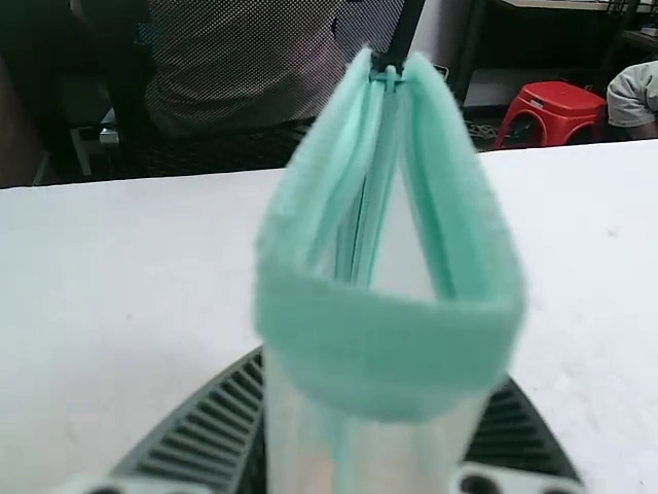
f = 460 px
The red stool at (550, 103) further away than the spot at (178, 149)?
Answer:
Yes.
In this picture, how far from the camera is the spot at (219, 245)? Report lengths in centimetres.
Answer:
40.2 cm.
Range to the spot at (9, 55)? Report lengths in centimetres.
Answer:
121.4 cm.
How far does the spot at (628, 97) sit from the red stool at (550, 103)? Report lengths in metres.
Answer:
0.284 m.
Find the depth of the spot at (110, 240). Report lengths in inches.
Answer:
15.6 in.
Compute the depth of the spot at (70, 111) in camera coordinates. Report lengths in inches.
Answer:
58.7 in.
